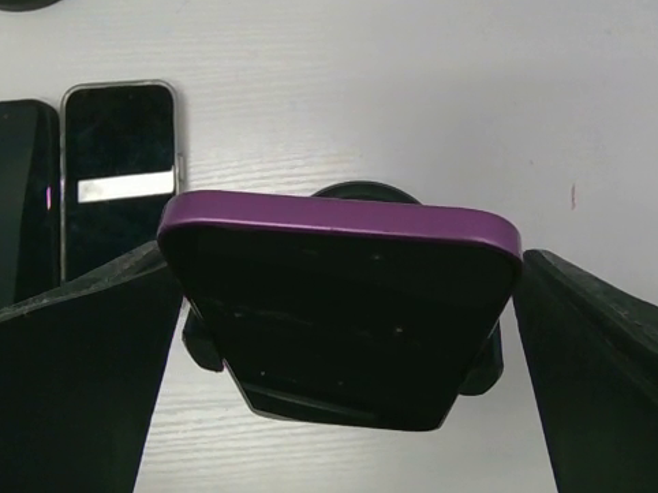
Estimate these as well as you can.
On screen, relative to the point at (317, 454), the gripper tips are higher.
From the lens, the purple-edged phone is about 120mm away.
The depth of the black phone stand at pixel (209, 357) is 159mm.
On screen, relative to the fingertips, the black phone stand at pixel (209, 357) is lower.
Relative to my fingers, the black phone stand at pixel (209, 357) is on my left.
